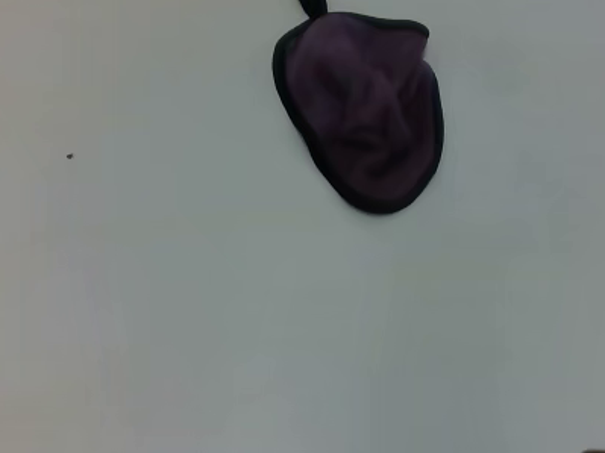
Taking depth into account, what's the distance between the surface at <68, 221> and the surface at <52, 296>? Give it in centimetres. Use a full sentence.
A string stretched from the surface at <68, 221> to the surface at <52, 296> would measure 5.2 cm.
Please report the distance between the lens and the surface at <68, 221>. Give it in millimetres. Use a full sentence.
Relative to the camera, the surface at <68, 221> sits at a depth of 566 mm.
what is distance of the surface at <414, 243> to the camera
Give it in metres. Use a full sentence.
Along the camera's viewing axis, the surface at <414, 243> is 0.566 m out.
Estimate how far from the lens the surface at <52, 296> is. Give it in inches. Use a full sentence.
The depth of the surface at <52, 296> is 21.1 in.
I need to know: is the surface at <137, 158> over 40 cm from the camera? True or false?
true
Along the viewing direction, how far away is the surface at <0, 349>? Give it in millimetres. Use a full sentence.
Measured from the camera, the surface at <0, 349> is 517 mm away.
